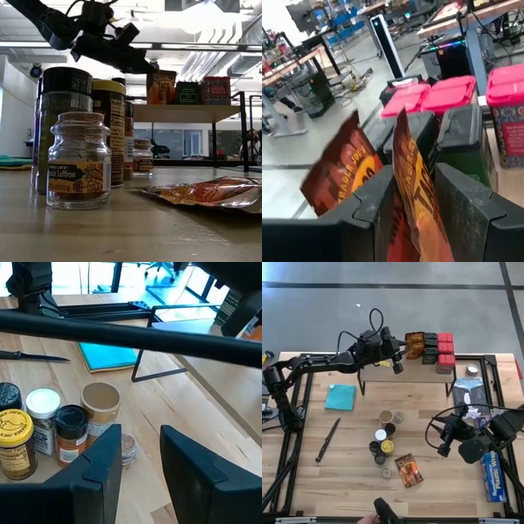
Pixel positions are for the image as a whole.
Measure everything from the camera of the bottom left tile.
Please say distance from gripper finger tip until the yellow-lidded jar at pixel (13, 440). Distance is 0.211m.
